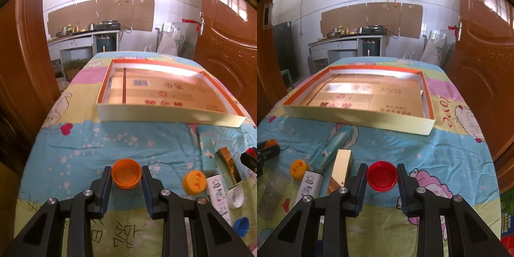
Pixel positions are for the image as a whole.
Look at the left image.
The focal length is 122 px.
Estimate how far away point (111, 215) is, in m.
0.105
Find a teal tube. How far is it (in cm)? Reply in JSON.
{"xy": [206, 146], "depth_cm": 14.7}
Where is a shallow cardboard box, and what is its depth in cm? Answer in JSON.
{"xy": [168, 116], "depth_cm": 17.4}
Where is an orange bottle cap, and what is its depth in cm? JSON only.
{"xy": [126, 177], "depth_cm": 11.8}
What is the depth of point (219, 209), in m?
0.092
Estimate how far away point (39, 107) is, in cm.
17.7
